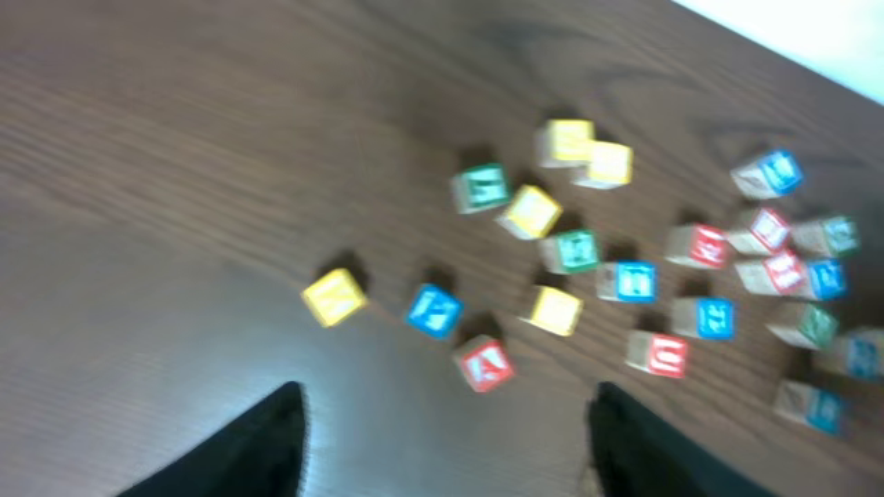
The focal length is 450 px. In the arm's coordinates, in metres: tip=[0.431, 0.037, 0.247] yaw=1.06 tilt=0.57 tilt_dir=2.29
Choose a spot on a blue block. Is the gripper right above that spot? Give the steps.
Blue block: at (434, 312)
Going straight down, the gripper lands at: (373, 317)
Offset right in the picture ≈ 0.042 m
Offset up in the picture ≈ 0.005 m
Picture right, in the arm's axes = (cos(yaw), sin(yaw)) = (cos(1.06), sin(1.06)) = (0.489, 0.872)
Picture up, in the arm's axes = (-sin(yaw), cos(yaw)) = (-0.872, 0.489)
Move = offset right × picture right + offset up × picture up = 0.042 × (0.489, 0.872) + 0.005 × (-0.872, 0.489) = (0.016, 0.039) m
Target = tip + move = (0.431, 0.037) + (0.016, 0.039) = (0.447, 0.076) m
Distance to move = √(0.016² + 0.039²) = 0.042 m
Lined up (within 0.02 m)? 0.042 ≥ 0.02, so no
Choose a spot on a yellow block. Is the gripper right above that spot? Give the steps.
Yellow block: at (557, 308)
Going straight down, the gripper lands at: (373, 317)
Offset right in the picture ≈ 0.135 m
Offset up in the picture ≈ 0.008 m
Picture right, in the arm's axes = (cos(yaw), sin(yaw)) = (cos(1.06), sin(1.06)) = (0.489, 0.872)
Picture up, in the arm's axes = (-sin(yaw), cos(yaw)) = (-0.872, 0.489)
Move = offset right × picture right + offset up × picture up = 0.135 × (0.489, 0.872) + 0.008 × (-0.872, 0.489) = (0.059, 0.122) m
Target = tip + move = (0.431, 0.037) + (0.059, 0.122) = (0.490, 0.159) m
Distance to move = √(0.059² + 0.122²) = 0.136 m
Lined up (within 0.02 m)? 0.136 ≥ 0.02, so no
